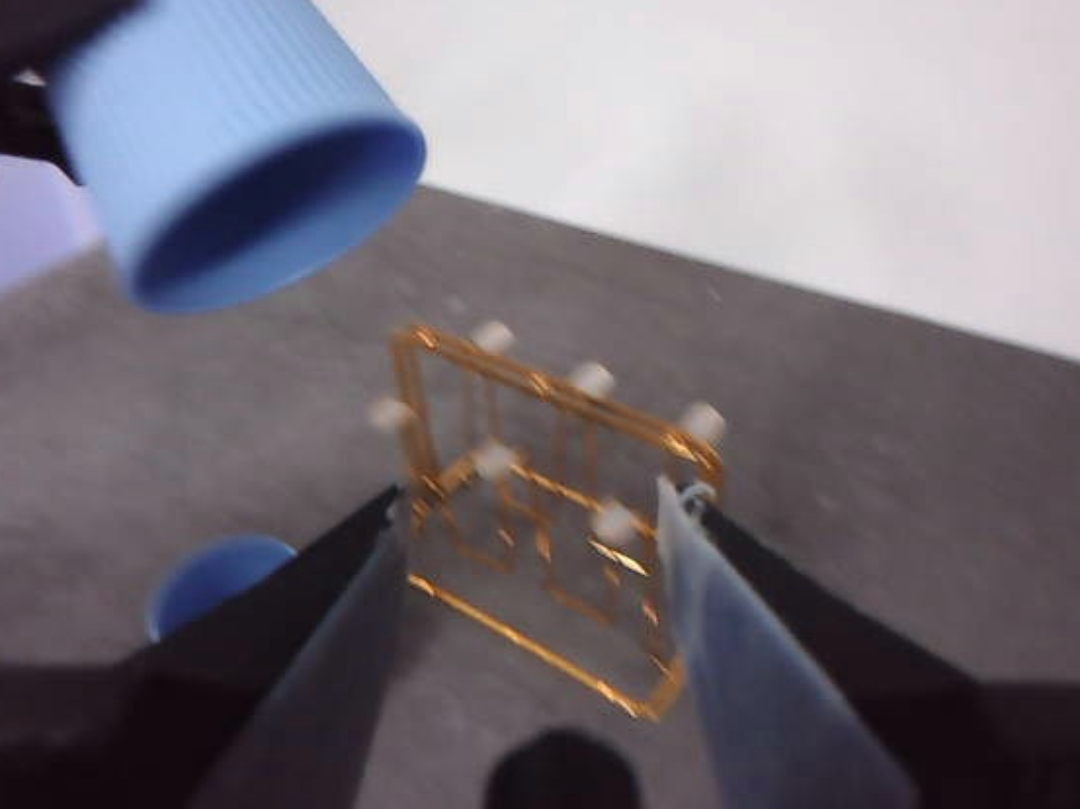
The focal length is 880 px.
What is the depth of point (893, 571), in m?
0.605
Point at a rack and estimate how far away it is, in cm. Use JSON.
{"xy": [555, 518], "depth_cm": 65.1}
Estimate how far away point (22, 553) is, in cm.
63.6
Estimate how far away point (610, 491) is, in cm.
67.2
